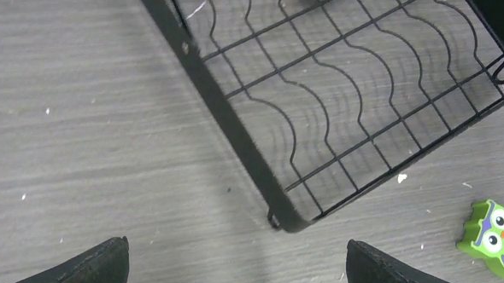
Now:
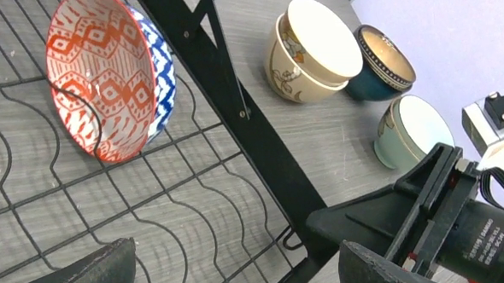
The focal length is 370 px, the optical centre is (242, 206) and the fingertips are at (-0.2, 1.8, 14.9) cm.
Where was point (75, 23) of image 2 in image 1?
out of view
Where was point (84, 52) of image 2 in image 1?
out of view
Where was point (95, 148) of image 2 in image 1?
out of view
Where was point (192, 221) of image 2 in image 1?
[372, 62]
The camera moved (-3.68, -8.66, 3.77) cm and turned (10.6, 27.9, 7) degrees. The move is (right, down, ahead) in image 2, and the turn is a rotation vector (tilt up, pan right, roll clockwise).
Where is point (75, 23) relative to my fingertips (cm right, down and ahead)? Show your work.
In image 1: out of view, so can't triangulate
Depth by eye ≈ 27.4 cm
Right of the camera ≈ -12.5 cm
Down from the camera ≈ -13.7 cm
From the fingertips = (right, down, depth) - fingertips = (-12.5, -13.7, 27.4) - (-0.2, 1.8, 14.9) = (-12.3, -15.5, 12.5) cm
If I closed now, would that point be between the fingertips? no
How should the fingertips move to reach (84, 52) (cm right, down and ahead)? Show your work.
In image 1: out of view, so can't triangulate
Depth by eye ≈ 28.3 cm
Right of the camera ≈ -12.2 cm
Down from the camera ≈ -11.9 cm
From the fingertips = (right, down, depth) - fingertips = (-12.2, -11.9, 28.3) - (-0.2, 1.8, 14.9) = (-12.0, -13.7, 13.4) cm
If I closed now, would that point be between the fingertips? no
